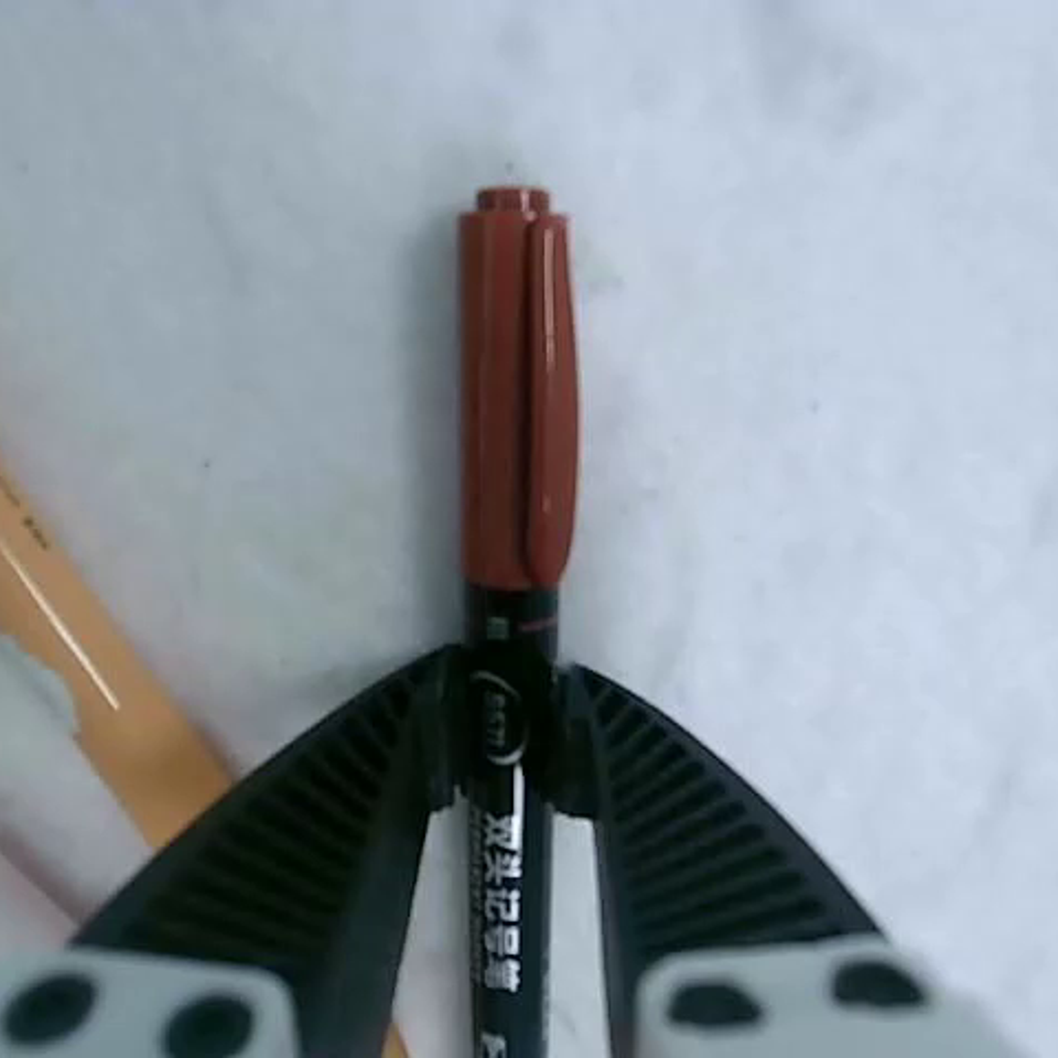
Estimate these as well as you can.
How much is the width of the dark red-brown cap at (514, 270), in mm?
13mm
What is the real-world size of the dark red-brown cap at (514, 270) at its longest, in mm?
46mm
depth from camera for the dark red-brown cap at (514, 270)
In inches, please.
4.4in
